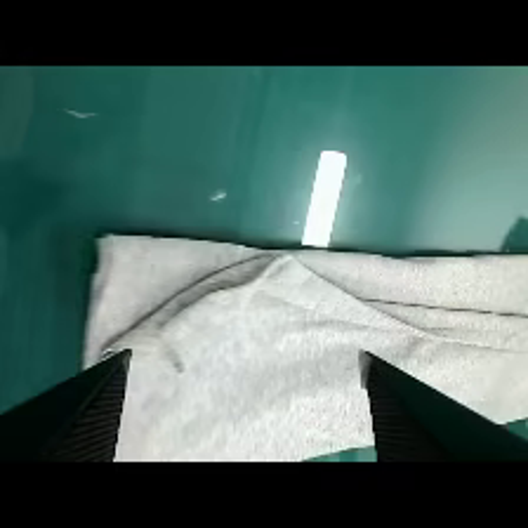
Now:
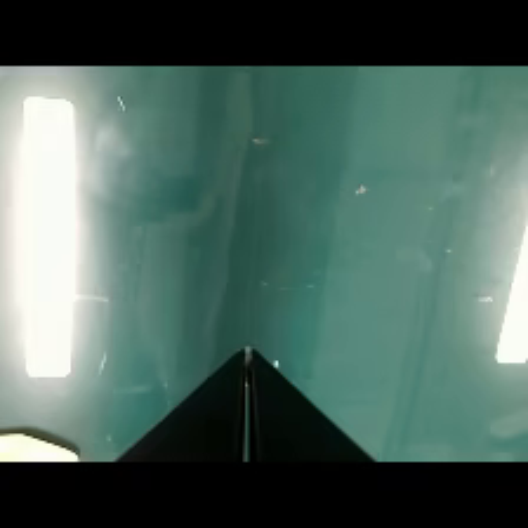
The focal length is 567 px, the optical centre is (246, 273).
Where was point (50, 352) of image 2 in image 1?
out of view
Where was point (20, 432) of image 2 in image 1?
out of view
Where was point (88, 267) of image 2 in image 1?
out of view
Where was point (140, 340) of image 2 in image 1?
out of view
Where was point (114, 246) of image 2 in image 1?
out of view
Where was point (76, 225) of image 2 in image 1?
out of view
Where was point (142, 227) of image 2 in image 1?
out of view
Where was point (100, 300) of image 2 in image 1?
out of view
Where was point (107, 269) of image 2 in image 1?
out of view
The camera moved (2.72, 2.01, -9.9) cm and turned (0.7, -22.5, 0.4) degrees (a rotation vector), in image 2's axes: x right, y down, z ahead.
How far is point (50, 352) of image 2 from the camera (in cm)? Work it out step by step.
Same point in image 1: out of view, so can't triangulate
Depth by eye ≈ 37.0 cm
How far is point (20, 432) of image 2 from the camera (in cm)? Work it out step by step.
Same point in image 1: out of view, so can't triangulate
Depth by eye ≈ 38.2 cm
